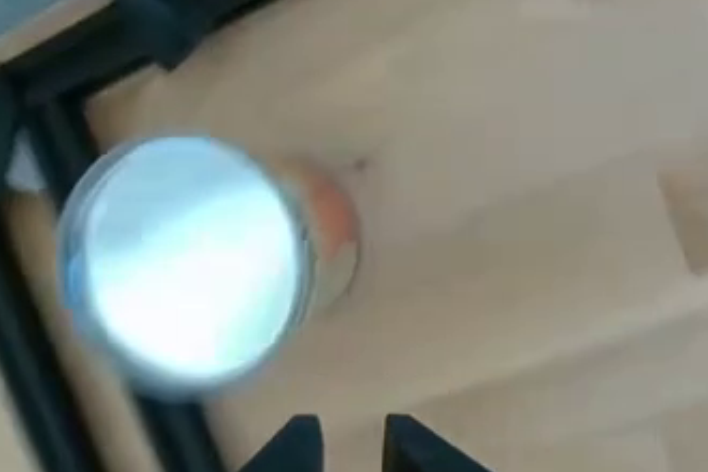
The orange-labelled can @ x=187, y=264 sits 8 centimeters from the gripper's fingertips.
